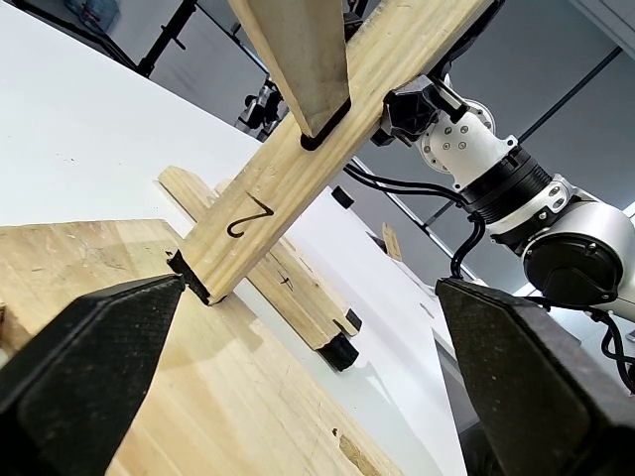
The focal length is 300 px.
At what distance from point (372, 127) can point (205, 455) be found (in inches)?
7.28

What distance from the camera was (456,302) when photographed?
0.087 metres

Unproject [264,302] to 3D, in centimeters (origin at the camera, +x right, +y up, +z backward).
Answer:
(-4.8, -3.8, -27.0)

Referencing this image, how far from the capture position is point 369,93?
0.581 ft

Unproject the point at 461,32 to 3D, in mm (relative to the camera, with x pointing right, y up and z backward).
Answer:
(86, 136, -179)

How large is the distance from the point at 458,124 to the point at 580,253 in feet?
0.469

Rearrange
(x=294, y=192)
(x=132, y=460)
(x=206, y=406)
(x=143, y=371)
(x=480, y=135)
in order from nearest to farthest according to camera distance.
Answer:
(x=143, y=371)
(x=132, y=460)
(x=206, y=406)
(x=294, y=192)
(x=480, y=135)

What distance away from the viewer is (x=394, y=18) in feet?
0.580

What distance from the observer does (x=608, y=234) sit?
24.1cm

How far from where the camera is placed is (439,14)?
0.172 meters

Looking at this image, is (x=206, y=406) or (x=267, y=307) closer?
(x=206, y=406)

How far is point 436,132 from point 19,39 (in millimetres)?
405

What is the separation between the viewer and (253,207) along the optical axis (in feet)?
0.627

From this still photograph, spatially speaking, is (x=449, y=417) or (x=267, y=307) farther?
(x=449, y=417)

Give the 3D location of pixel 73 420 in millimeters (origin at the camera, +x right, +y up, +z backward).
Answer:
(-45, -30, -55)

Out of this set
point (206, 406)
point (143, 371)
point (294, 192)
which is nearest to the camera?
point (143, 371)

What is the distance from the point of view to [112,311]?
6.6cm

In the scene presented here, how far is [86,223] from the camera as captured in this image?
0.156 metres

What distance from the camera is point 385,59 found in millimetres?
176

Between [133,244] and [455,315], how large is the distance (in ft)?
0.559

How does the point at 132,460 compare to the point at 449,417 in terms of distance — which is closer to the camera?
the point at 132,460

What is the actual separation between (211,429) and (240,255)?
3.87 inches

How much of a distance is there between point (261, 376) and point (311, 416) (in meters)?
0.038
